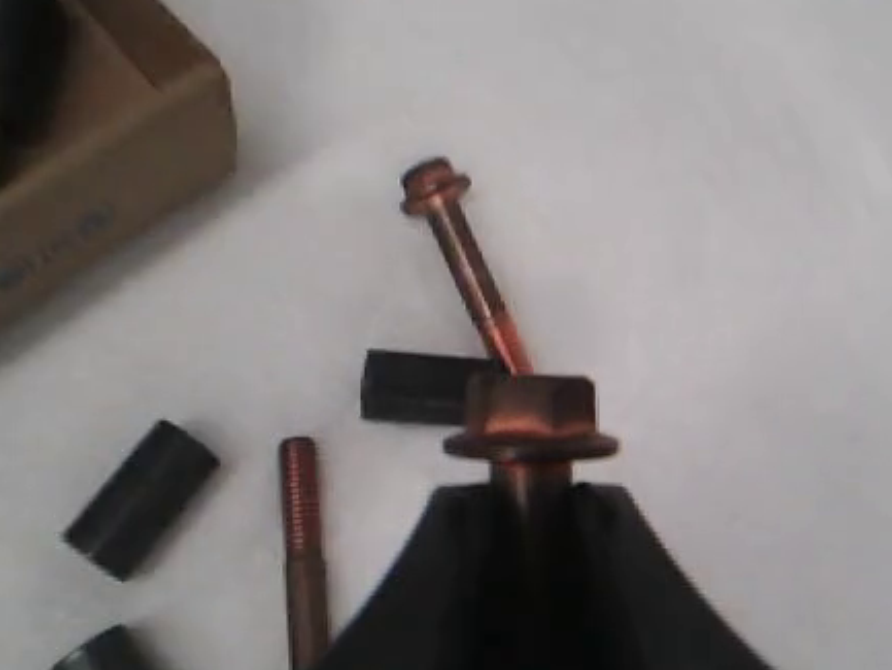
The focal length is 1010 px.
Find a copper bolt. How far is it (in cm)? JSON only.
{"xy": [431, 188], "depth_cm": 25.1}
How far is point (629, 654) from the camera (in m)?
0.080
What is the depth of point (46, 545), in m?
0.227
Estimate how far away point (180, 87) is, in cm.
20.3
